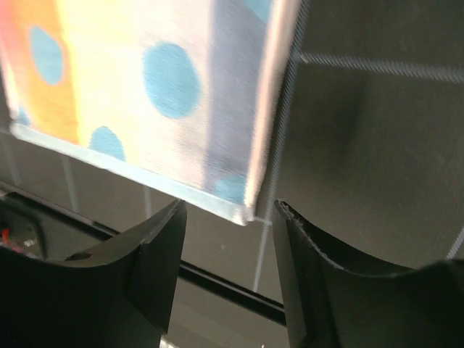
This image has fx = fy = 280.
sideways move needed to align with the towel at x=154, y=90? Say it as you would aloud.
Left fifty-three millimetres.

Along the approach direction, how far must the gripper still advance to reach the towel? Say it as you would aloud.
Eighty-eight millimetres.

